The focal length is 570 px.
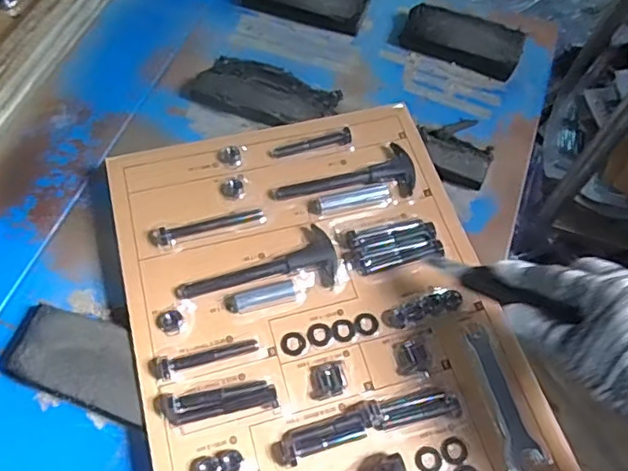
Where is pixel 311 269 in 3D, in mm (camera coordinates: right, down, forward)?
(-2, 29, 503)

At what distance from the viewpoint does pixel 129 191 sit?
0.534 m

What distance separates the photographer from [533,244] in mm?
1491

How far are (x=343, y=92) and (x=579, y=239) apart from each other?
1.081 m

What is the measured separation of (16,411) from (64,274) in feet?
0.405

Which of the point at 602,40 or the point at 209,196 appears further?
the point at 602,40

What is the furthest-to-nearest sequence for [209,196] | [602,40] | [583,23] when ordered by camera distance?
[583,23], [602,40], [209,196]

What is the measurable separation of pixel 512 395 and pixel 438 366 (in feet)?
0.205

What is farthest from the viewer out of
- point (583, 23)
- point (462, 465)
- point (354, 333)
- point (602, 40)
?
point (583, 23)

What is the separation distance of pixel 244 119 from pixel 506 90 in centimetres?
30.0

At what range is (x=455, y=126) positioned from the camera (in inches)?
23.67

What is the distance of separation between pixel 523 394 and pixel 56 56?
595 mm

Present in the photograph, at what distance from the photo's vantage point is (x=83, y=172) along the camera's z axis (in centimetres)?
57.9

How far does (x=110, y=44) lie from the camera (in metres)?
0.675

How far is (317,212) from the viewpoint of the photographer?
53.7 cm

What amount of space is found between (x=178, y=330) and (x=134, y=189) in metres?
0.146

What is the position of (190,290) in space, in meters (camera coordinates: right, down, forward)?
(-0.105, 0.046, 0.487)

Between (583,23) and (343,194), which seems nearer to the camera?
(343,194)

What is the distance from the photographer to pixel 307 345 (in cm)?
47.9

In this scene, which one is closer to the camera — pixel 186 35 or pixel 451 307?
pixel 451 307

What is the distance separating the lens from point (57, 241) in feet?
1.794

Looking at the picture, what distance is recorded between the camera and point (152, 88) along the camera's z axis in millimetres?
641

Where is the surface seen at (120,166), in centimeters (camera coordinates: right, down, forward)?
(-18.6, -6.7, 54.6)
